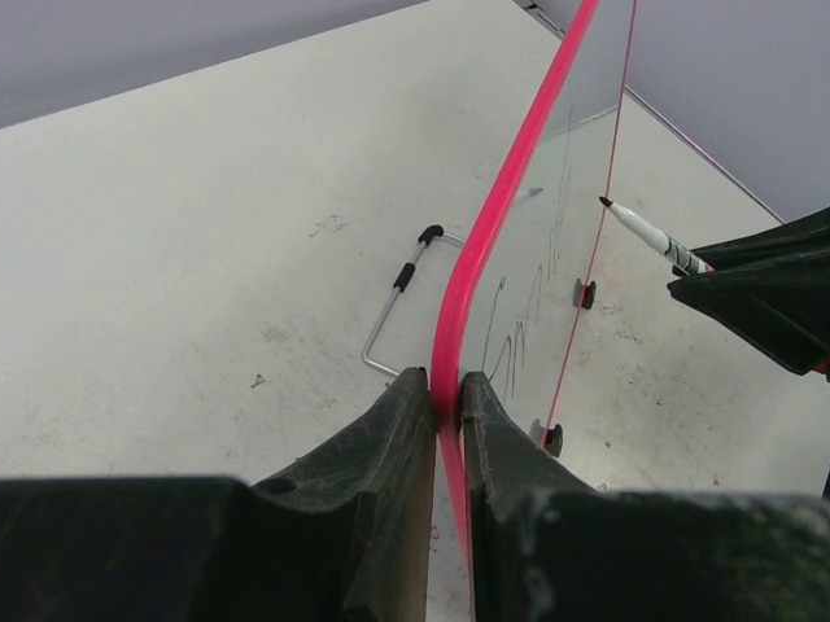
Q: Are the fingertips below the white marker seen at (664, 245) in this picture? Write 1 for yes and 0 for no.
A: 1
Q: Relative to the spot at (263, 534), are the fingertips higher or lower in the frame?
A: higher
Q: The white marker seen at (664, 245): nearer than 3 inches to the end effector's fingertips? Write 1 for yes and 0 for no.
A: 0
